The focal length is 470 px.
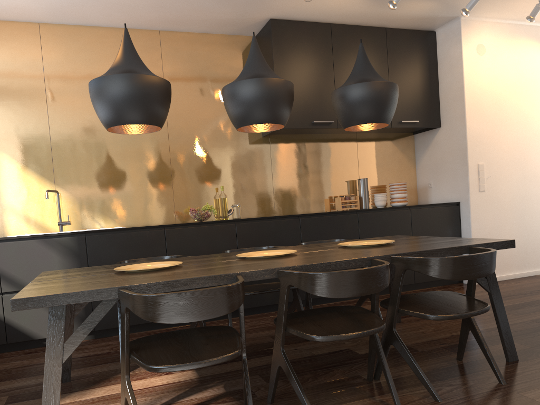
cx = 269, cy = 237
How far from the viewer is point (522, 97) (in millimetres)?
5116

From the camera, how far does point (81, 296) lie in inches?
71.9

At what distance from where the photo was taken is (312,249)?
2.90 m

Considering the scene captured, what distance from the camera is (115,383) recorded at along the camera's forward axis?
2.73 meters

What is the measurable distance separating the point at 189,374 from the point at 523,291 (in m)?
3.33

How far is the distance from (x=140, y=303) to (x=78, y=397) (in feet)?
3.97

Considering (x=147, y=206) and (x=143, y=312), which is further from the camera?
(x=147, y=206)

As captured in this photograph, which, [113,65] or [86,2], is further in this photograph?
[86,2]

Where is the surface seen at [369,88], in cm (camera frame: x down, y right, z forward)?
(-86, 57, 269)

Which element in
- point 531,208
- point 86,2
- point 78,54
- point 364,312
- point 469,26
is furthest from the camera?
point 531,208

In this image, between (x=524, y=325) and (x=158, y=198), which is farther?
(x=158, y=198)

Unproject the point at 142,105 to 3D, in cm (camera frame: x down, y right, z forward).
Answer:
(-64, -62, 227)

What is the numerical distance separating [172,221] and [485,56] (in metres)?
3.70

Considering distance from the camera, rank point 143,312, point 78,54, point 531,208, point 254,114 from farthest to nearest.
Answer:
point 531,208
point 78,54
point 254,114
point 143,312

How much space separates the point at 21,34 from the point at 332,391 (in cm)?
406

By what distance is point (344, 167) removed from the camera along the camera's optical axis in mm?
5331

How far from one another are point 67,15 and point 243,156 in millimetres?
2040

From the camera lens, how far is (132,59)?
2.34 m

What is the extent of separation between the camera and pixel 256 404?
2.28 meters

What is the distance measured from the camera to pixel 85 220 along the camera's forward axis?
4.40 m

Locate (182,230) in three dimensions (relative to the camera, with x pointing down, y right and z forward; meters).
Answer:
(-0.06, -0.76, 4.01)

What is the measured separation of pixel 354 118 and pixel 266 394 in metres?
1.65

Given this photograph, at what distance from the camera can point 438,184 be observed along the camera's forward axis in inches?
210
